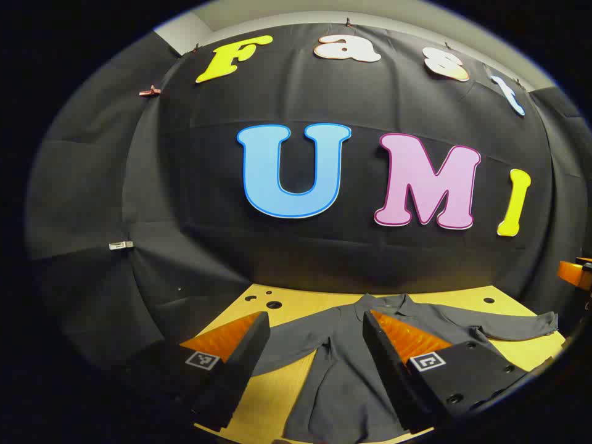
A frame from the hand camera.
From where the picture was taken, the spot at (405, 349) is about 75 mm away.
The depth of the spot at (222, 97) is 533 mm.
The distance from the camera to the spot at (380, 170) exceeds that to the spot at (360, 362) by 182 mm.
The distance from the camera to the spot at (226, 362) is 72 mm.
A straight line from the spot at (380, 170) to the spot at (275, 189) would be 308 mm long.
The spot at (226, 362) lies at a distance from the spot at (179, 250) of about 736 mm.
